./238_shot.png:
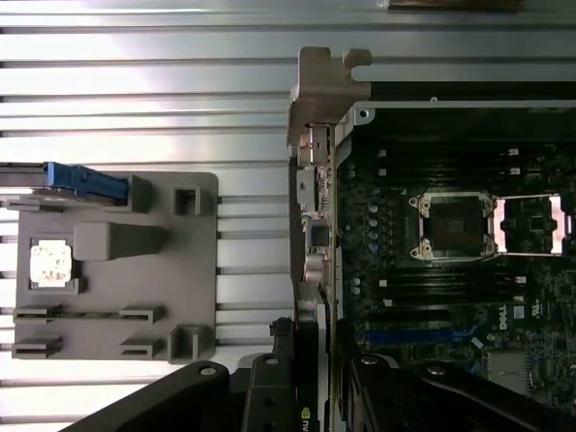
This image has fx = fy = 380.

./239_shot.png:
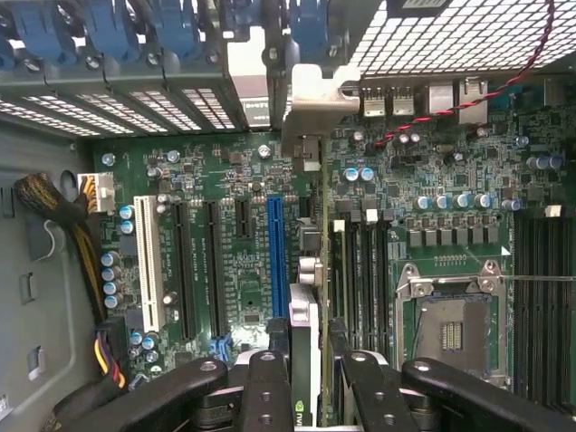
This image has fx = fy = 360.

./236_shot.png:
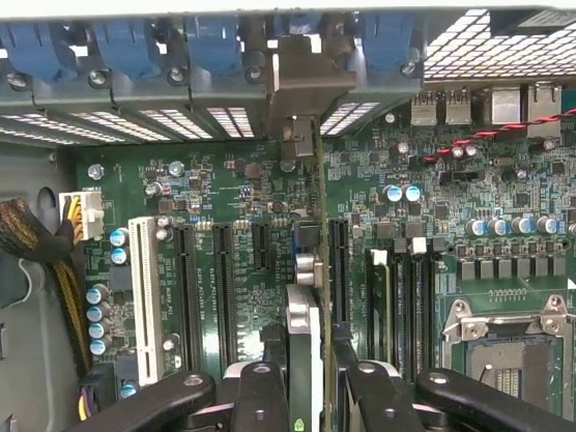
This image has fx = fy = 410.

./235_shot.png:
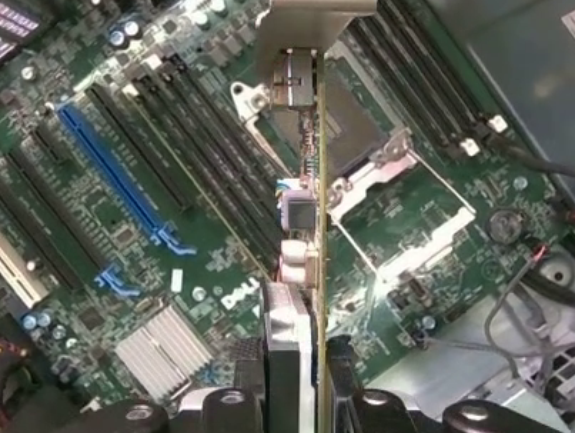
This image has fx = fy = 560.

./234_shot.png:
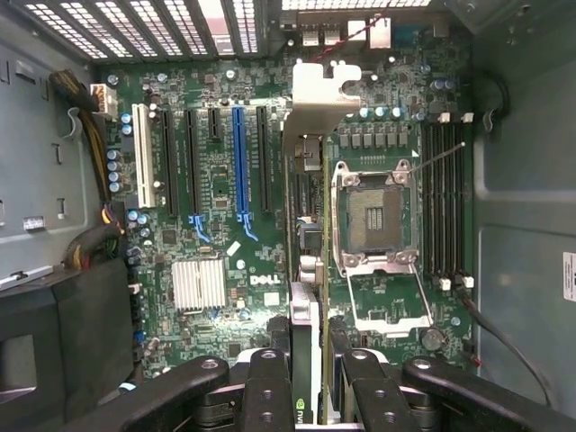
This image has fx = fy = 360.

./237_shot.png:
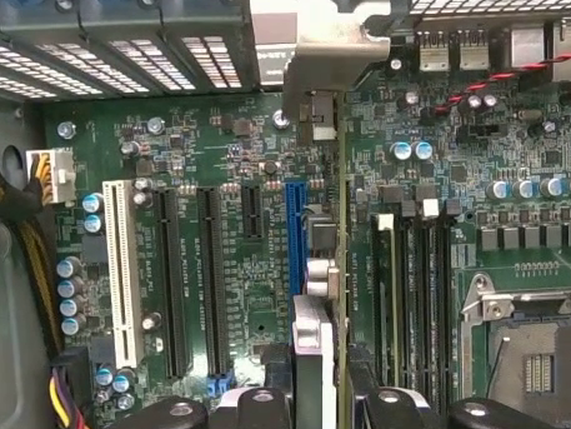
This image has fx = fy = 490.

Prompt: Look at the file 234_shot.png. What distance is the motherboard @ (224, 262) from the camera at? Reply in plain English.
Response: The depth is 31.4 cm.

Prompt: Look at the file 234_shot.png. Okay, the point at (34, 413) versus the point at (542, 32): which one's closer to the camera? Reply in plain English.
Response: That's the point at (34, 413).

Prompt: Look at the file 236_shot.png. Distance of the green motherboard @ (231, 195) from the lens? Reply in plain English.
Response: Around 21.6 cm.

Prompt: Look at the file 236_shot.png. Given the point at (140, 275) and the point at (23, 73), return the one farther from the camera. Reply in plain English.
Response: The point at (140, 275), by depth.

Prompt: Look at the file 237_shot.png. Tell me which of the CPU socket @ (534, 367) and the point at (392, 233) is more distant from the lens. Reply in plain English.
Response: The CPU socket @ (534, 367) is further away.

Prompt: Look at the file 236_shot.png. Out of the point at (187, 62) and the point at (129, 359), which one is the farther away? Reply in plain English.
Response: It's the point at (129, 359).

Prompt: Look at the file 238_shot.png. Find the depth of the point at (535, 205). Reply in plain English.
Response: About 41.4 cm.

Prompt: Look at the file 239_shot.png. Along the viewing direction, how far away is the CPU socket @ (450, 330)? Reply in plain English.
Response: The depth is 24.0 cm.

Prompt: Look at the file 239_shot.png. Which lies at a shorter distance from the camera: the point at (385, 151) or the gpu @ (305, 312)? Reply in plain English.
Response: The gpu @ (305, 312) is closer to the camera.

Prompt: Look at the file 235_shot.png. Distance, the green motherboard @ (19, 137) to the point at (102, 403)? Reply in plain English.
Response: About 16.8 cm apart.

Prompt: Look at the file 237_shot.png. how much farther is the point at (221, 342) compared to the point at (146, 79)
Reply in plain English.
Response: The point at (221, 342) sits 4.3 cm further back.

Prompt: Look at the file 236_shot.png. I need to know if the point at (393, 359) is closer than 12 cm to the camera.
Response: no

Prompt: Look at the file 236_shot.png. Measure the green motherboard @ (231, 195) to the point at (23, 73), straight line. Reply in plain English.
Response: Close to 12.2 cm.

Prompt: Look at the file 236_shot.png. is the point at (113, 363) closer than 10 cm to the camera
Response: no

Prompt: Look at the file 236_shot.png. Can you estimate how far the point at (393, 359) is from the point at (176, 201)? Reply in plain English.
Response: Around 14.6 cm.

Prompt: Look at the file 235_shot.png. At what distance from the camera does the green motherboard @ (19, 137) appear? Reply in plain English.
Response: Looks like 32.2 cm.

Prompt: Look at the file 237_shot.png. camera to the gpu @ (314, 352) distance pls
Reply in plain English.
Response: Around 13.2 cm.

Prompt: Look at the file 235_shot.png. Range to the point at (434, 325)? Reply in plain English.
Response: 34.9 cm.

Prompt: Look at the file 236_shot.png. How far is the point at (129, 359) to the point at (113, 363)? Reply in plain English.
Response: Around 1.0 cm.

